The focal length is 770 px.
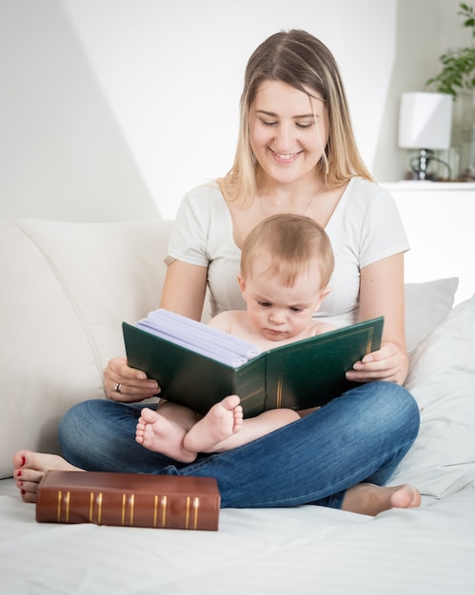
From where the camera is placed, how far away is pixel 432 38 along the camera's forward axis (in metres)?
4.44

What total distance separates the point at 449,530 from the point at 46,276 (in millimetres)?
988

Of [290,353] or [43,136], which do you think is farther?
[43,136]

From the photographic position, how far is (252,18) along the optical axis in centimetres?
290

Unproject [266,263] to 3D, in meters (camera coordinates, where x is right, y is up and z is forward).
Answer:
(0.05, 0.06, 1.43)

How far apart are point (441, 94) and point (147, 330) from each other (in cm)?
310

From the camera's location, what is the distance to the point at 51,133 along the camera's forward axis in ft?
7.00

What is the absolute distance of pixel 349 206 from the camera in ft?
5.78

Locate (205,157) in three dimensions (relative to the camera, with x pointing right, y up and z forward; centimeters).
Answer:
(-12, 50, 276)

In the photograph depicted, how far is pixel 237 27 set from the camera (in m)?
2.83

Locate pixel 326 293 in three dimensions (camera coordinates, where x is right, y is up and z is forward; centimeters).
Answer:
(18, 1, 152)

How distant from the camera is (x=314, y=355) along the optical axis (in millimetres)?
1293

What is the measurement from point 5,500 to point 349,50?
286cm

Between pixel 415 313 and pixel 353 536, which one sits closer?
pixel 353 536

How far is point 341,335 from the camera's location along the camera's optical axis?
1.29m

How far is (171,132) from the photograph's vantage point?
2.59m

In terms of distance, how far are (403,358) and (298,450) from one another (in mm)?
351

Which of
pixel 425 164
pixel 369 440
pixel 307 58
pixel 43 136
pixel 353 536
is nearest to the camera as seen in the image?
pixel 353 536

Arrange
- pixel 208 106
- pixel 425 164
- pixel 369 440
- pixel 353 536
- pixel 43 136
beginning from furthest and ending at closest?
1. pixel 425 164
2. pixel 208 106
3. pixel 43 136
4. pixel 369 440
5. pixel 353 536

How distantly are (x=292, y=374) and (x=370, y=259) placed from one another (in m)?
0.50

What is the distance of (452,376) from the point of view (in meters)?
1.71

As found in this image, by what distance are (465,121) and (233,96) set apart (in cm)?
213
